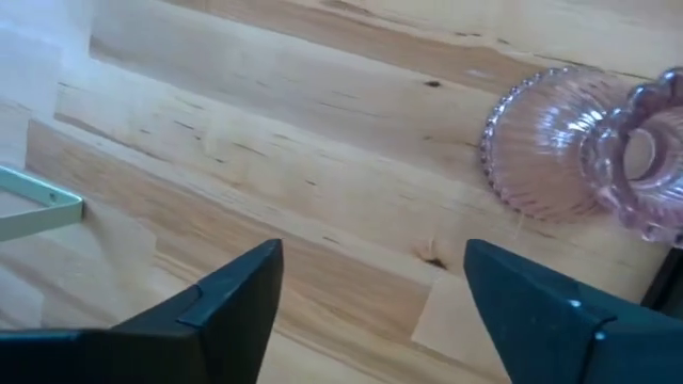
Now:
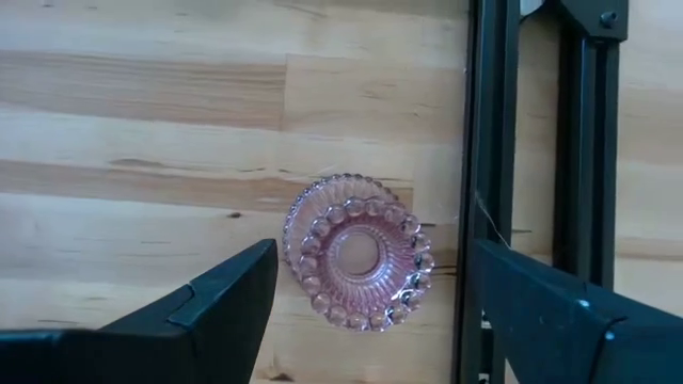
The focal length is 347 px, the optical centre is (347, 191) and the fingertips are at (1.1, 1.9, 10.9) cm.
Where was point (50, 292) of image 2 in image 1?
[245, 119]
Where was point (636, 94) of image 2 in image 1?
out of view
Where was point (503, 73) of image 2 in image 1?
out of view
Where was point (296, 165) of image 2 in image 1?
[519, 37]
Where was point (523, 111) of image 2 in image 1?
out of view
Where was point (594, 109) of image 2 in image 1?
out of view
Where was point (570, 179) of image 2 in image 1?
out of view
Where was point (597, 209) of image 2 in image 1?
out of view
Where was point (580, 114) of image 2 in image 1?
out of view
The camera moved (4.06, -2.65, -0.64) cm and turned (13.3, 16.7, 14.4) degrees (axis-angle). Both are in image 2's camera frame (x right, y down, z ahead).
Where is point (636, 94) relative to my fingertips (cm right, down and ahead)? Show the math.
Same point in image 1: out of view, so can't triangulate
Depth ≈ 19.3 cm
Right of the camera ≈ 16.3 cm
Down from the camera ≈ -5.5 cm
From the fingertips = (right, down, depth) - fingertips = (16.3, -5.5, 19.3) - (1.1, 1.9, 10.9) = (15.2, -7.4, 8.4) cm
Between the fingers? no
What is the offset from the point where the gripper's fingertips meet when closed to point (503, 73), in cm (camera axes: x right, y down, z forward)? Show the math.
Same point in image 1: out of view, so can't triangulate
Depth ≈ 17.5 cm
Right of the camera = (x - centre x) × depth / focal length = (503 - 347) × 17.5 / 347 = 7.9 cm
Down from the camera = (y - centre y) × depth / focal length = (73 - 191) × 17.5 / 347 = -6.0 cm
From the fingertips = (right, down, depth) - fingertips = (7.9, -6.0, 17.5) - (1.1, 1.9, 10.9) = (6.8, -7.9, 6.6) cm
Between the fingers? no
